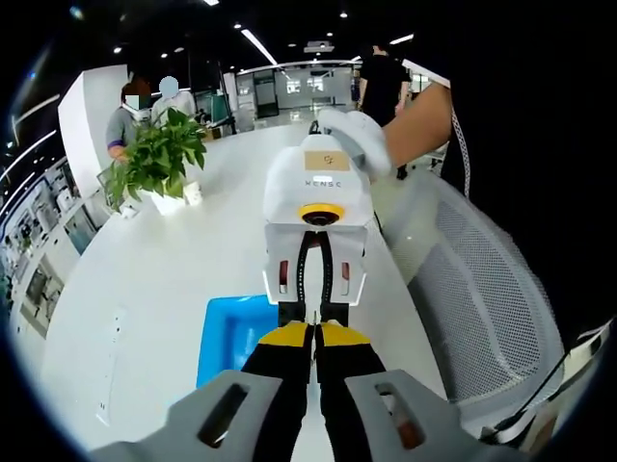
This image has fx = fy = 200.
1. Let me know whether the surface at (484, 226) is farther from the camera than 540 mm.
no
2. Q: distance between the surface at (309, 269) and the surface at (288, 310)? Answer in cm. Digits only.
21.6
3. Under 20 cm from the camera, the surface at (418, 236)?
no
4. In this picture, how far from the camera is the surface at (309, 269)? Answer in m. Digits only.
0.367
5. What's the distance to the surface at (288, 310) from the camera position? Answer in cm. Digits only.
15.1
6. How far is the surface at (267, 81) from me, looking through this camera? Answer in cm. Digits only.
429.9
